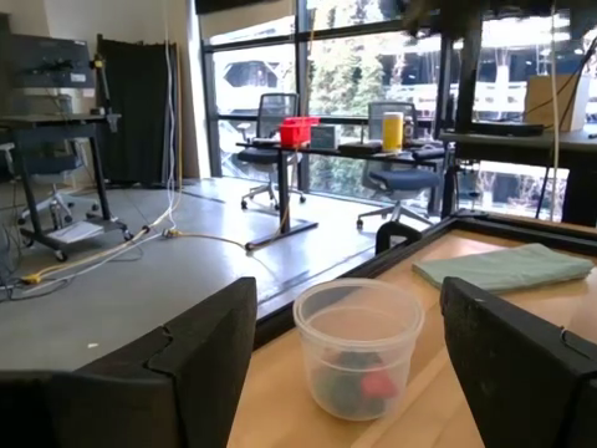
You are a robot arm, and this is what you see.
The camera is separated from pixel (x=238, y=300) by 9.0 cm.
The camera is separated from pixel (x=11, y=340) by 193.5 cm.
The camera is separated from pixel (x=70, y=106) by 301.9 cm.
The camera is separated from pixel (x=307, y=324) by 34.2 cm.
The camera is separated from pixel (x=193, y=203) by 418.1 cm.
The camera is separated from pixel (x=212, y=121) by 491.1 cm.
